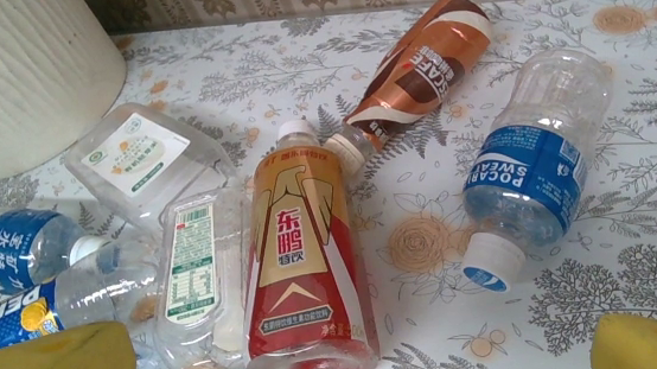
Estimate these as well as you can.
<question>Suppose the blue-labelled bottle near 523,188 gets flicked horizontally so it leaves the picture as soon as possible. Does it go left or right?</question>
<answer>right</answer>
<question>If a visual-servo error is the yellow-and-red labelled bottle near 312,330's pixel position minus the blue-labelled bottle near 523,188's, does the x part of that error point right or left?</question>
<answer>left</answer>
<question>Measuring distance in pixels from the image's bottom edge, which of the yellow-and-red labelled bottle near 312,330 or the blue-labelled bottle near 523,188 is closer?</question>
<answer>the yellow-and-red labelled bottle</answer>
